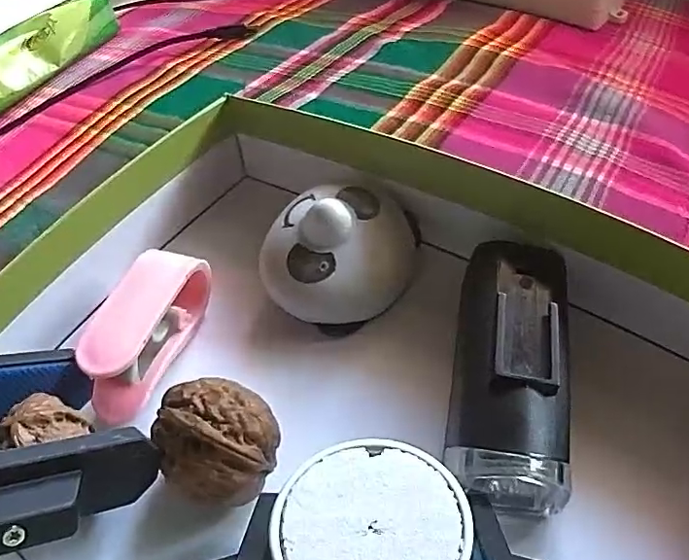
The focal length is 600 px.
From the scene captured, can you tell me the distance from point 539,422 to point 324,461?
0.046 metres

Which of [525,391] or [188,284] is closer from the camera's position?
[525,391]

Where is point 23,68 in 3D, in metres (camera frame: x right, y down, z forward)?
(-0.186, -0.129, 0.298)

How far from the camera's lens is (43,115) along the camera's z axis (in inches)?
11.40

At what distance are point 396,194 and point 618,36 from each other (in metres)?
0.226

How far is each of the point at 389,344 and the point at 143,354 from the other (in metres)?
0.065

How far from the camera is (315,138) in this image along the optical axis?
0.603ft

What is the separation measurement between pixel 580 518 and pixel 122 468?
0.329 ft

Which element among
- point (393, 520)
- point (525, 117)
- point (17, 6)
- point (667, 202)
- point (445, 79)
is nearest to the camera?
point (393, 520)

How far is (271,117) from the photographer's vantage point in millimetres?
190

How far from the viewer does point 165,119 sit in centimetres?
26.2

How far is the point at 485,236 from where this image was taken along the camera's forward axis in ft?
0.542

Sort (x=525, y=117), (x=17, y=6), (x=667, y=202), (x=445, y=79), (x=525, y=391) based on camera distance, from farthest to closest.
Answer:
(x=17, y=6) > (x=445, y=79) > (x=525, y=117) > (x=667, y=202) > (x=525, y=391)

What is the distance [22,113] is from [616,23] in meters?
0.353

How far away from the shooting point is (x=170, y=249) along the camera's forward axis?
19.5 centimetres

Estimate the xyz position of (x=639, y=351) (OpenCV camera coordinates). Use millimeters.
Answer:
(80, 18, 148)

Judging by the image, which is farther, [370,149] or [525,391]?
[370,149]

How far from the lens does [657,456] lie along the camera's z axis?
127 millimetres

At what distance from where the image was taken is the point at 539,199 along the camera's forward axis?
148mm

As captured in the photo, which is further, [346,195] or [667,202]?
[667,202]

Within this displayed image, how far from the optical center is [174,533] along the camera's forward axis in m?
0.127

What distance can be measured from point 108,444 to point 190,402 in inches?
0.91

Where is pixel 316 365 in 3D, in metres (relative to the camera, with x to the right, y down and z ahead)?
(-0.007, 0.022, 0.157)
